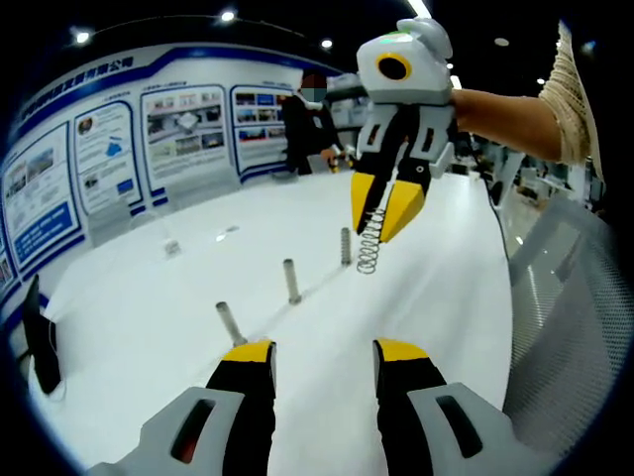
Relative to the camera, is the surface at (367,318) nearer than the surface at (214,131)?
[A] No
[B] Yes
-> B
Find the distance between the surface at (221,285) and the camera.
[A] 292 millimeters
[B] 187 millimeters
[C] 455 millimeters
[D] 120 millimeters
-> A
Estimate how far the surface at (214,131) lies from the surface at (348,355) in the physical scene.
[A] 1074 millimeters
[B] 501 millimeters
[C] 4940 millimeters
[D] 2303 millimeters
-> D
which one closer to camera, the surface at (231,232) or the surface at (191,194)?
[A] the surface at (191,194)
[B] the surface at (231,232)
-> B
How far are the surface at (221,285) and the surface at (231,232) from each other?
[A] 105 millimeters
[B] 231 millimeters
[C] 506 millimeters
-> B
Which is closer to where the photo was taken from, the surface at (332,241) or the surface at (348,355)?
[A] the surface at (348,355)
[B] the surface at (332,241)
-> A
